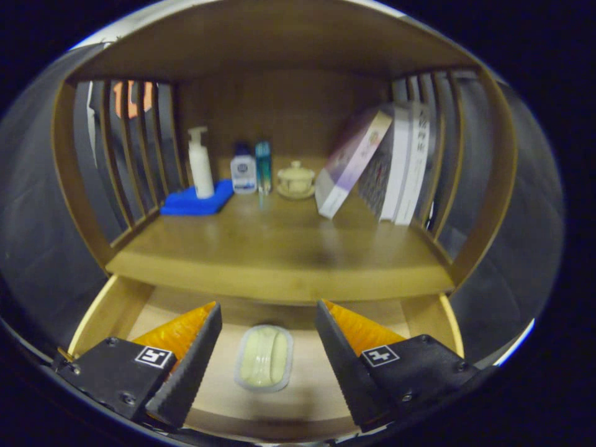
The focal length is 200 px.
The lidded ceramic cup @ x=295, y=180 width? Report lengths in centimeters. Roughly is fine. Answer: 8 cm.
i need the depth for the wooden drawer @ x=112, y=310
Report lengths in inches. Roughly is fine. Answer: 9 in.
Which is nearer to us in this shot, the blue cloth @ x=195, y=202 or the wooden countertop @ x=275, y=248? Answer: The wooden countertop.
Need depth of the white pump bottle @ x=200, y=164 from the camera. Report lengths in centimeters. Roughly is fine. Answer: 42 cm.
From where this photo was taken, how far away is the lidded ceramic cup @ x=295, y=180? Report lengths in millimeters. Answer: 412 mm.
